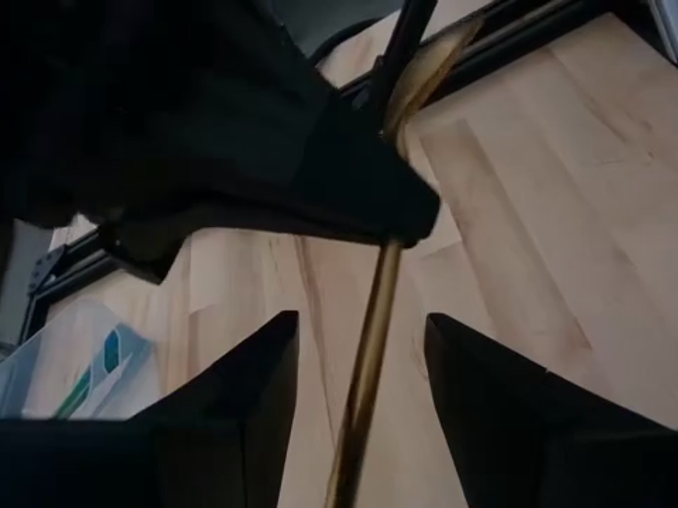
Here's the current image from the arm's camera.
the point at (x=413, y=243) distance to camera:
11.8 cm.
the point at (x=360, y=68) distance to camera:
54.2 cm.
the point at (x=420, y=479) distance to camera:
29.4 cm.
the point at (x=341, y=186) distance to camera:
10.7 cm.
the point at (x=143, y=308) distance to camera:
50.7 cm.
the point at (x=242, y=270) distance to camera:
46.6 cm.
